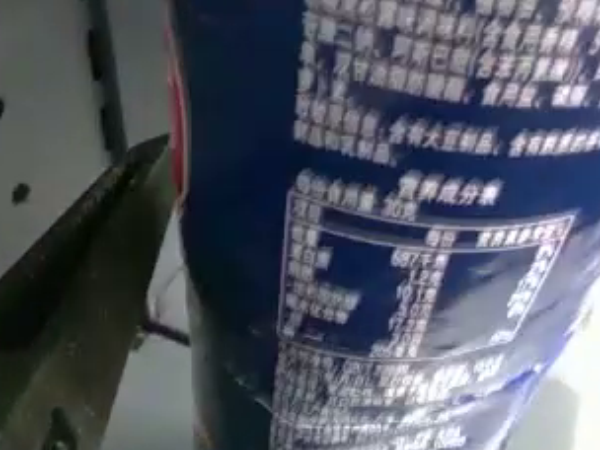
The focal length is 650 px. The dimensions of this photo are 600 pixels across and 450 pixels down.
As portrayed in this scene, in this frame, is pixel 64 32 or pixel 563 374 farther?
pixel 563 374

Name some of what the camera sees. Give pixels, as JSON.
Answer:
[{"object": "can", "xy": [421, 93]}]

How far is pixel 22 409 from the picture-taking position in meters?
0.077

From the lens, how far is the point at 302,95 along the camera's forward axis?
6.4 centimetres

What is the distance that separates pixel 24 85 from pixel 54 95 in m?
0.010

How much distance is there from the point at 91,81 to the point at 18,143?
0.027 meters

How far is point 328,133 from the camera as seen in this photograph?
0.065 metres

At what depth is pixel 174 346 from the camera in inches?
9.20

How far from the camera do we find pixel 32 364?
8.1 cm

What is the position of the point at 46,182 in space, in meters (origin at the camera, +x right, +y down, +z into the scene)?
(-0.063, -0.011, 0.170)

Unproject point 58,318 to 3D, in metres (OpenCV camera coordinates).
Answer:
(-0.030, 0.012, 0.087)

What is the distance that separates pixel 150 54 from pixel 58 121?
38mm

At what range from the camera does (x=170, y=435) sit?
0.210m

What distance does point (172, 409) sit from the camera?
0.217 meters

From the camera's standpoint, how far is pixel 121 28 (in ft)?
0.572

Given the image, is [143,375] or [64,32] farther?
[143,375]
